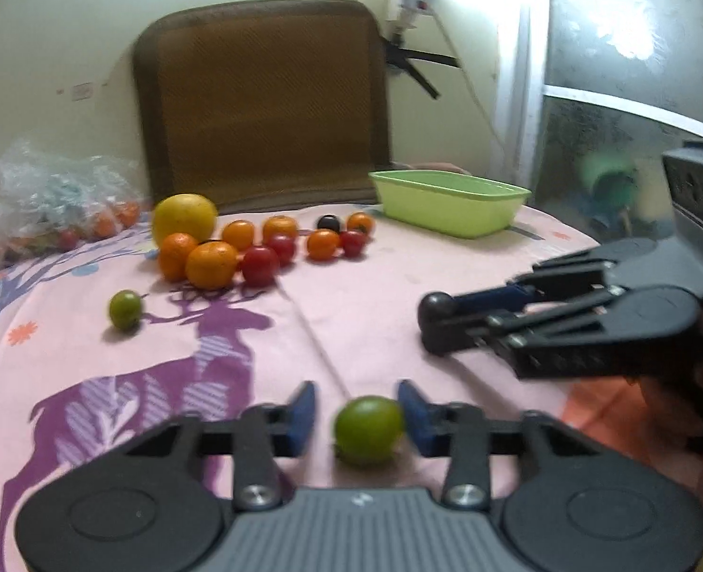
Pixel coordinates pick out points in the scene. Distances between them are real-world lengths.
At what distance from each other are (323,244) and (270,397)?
0.17 meters

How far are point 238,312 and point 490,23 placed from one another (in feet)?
2.47

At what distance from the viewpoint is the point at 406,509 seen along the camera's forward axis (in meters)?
0.05

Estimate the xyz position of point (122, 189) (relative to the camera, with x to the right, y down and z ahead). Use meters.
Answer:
(-0.334, -0.144, 0.425)

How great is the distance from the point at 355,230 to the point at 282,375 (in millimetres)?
176

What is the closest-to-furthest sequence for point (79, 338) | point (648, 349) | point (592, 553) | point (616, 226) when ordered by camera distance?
point (592, 553), point (648, 349), point (79, 338), point (616, 226)

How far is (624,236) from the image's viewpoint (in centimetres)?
49.4

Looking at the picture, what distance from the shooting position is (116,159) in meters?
0.42

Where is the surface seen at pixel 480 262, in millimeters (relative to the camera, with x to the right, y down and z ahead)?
(123, -23, 324)

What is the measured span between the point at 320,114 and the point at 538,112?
451 mm

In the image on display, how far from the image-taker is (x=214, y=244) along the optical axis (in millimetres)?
251

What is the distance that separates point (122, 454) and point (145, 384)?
0.379ft

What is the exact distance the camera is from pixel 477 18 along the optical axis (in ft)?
1.77

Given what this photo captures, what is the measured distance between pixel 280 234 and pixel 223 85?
0.31 metres

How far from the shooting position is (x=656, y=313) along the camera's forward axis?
0.334ft

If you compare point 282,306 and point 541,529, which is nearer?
point 541,529

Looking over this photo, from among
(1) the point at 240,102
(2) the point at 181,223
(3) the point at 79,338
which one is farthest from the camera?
(1) the point at 240,102

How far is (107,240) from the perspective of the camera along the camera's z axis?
1.242 feet

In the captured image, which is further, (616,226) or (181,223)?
(616,226)

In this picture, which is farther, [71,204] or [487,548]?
[71,204]

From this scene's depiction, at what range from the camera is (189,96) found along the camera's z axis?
0.42m

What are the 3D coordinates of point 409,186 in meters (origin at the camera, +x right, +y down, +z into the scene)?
(0.065, -0.113, 0.389)

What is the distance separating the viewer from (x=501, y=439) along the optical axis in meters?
0.09
